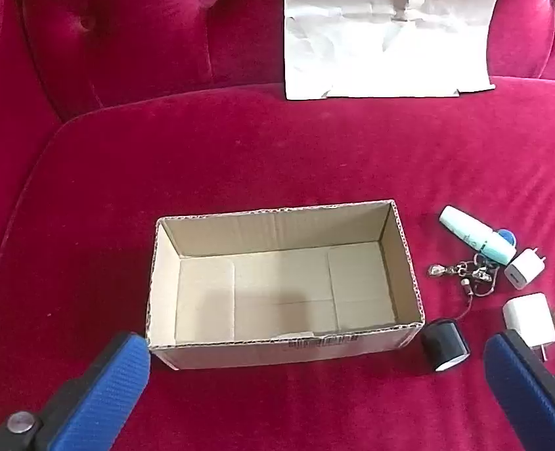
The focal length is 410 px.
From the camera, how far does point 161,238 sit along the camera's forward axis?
1.135 ft

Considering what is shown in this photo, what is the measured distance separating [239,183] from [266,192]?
0.112ft

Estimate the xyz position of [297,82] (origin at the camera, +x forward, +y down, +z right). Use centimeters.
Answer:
(51.6, -19.1, 2.5)

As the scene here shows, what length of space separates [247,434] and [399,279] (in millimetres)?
186

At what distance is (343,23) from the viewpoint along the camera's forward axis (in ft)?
1.592

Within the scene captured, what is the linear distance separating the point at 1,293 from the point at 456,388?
488mm

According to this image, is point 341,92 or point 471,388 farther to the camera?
point 341,92

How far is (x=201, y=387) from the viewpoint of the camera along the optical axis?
0.329 meters

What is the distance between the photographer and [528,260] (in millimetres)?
343

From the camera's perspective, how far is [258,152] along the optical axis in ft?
1.546

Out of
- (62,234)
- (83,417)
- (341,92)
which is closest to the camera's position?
(83,417)

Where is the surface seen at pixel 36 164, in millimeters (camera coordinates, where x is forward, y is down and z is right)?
(506, -85, -350)

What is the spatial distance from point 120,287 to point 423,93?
452 millimetres

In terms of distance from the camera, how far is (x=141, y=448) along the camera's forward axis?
30.1cm

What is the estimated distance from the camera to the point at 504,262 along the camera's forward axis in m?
0.358

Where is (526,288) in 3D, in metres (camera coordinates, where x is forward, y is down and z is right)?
(0.353, 0.066, 0.251)

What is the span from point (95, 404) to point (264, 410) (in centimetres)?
25.9

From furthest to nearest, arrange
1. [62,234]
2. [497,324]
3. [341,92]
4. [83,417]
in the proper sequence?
[341,92] > [62,234] > [497,324] > [83,417]

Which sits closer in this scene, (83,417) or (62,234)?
(83,417)

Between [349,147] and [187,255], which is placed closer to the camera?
[187,255]

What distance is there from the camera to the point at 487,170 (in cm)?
43.3

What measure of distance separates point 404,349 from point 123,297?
0.271 m

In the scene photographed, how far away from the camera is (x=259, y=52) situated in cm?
52.7
